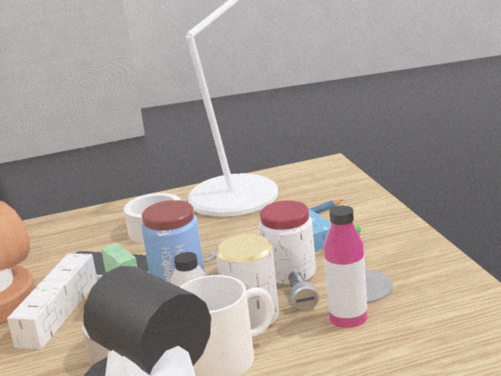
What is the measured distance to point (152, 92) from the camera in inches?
177.37

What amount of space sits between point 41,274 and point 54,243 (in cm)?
10.8

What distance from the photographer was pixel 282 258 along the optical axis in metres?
1.174

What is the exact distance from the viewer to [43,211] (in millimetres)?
3371

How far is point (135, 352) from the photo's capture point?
647mm

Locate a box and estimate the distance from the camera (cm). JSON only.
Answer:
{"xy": [52, 301], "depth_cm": 113.4}

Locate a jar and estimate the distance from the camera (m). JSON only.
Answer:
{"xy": [289, 238], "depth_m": 1.160}

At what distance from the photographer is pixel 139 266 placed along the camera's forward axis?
1279 mm

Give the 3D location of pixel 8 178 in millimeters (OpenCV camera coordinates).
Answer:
(-1090, -40, 3747)

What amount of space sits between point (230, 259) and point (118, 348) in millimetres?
400

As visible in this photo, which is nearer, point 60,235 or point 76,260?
point 76,260

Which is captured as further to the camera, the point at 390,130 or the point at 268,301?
the point at 390,130

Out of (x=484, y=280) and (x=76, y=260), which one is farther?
(x=76, y=260)

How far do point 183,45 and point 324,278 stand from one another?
133.30 inches

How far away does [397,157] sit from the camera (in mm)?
3502

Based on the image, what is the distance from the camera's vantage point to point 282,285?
1.198 m

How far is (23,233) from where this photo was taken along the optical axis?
3.940 feet

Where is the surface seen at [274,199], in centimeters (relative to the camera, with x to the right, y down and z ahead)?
(4.2, 2.0, 146.0)

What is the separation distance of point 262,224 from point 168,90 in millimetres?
3420
